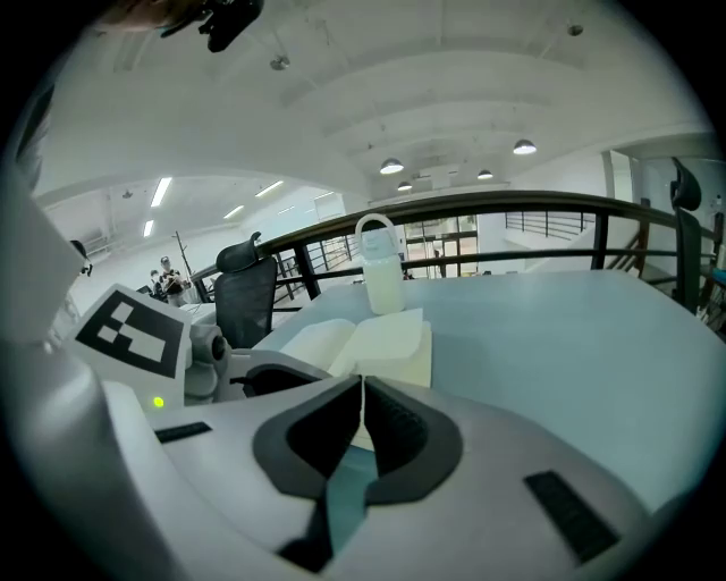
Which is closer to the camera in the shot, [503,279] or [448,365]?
[448,365]

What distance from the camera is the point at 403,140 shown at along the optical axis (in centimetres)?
349.0

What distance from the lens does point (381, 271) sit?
13.87 inches

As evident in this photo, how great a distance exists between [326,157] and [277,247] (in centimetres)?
389.6

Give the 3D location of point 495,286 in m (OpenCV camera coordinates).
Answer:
(0.353, -0.021, 0.401)

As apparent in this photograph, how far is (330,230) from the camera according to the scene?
0.683m

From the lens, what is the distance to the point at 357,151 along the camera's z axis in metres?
3.812

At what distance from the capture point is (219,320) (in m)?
0.797

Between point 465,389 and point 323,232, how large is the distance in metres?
0.709

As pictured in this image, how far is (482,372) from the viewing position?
194 millimetres

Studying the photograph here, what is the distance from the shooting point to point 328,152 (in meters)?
3.338

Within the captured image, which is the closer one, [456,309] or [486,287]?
[456,309]

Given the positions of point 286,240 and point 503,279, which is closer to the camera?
point 503,279

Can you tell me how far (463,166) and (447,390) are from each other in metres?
6.526

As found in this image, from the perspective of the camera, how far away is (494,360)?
0.205 metres

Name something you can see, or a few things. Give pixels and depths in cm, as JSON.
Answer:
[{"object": "notebook", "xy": [376, 342], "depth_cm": 28.8}]

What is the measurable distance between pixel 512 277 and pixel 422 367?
1.437ft

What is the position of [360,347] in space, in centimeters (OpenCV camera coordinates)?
(-0.8, 9.0, 28.1)
